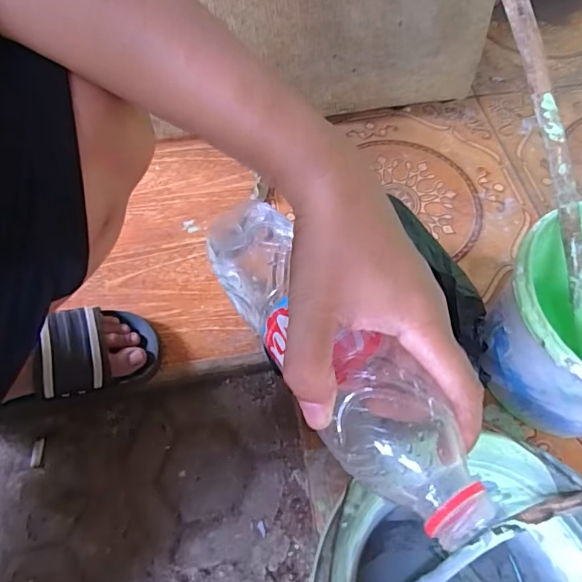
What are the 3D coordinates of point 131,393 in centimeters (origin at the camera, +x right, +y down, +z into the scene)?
(-20.1, 12.1, 62.3)

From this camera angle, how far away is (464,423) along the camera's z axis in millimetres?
241

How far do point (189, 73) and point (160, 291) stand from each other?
44.9 centimetres

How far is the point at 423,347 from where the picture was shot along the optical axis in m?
0.233

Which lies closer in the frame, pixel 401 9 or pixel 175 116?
pixel 175 116

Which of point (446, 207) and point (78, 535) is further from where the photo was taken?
point (446, 207)

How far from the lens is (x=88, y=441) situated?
0.607 metres

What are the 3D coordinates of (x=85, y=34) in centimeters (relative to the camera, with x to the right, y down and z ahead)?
(-10.8, -13.6, 23.7)

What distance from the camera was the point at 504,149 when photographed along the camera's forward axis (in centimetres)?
76.7

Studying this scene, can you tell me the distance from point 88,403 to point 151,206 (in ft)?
0.931

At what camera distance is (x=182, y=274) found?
0.666m

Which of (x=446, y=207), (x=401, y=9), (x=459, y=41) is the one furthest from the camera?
(x=446, y=207)

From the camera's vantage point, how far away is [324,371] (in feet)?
0.731

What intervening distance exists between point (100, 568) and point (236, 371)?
24.4cm

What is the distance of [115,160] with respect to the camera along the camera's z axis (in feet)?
1.027

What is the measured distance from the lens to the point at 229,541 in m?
0.561

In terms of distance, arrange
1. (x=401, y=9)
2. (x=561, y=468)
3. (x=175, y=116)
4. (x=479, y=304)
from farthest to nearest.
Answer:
(x=401, y=9) > (x=479, y=304) > (x=561, y=468) > (x=175, y=116)

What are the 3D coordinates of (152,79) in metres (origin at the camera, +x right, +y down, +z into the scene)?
(-0.075, -0.116, 0.248)

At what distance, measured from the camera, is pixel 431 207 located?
713mm

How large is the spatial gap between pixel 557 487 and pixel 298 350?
1.007 ft

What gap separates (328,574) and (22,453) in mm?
407

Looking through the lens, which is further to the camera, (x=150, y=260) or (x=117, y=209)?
(x=150, y=260)

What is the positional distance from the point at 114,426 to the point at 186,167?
387mm
